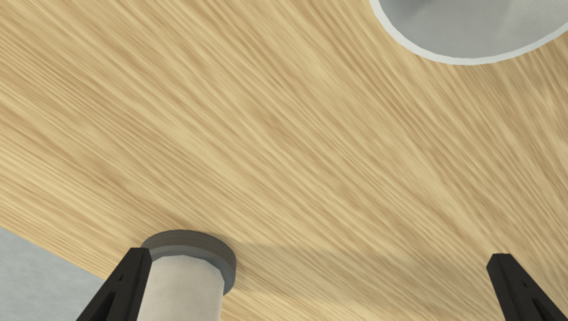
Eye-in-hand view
Of point x=213, y=37 and point x=171, y=124, nearest the camera position is point x=213, y=37.
The distance from the camera to point x=96, y=280 is 200.1cm.
A string stretched from point x=422, y=95 to point x=96, y=280 would measure 200.0cm.
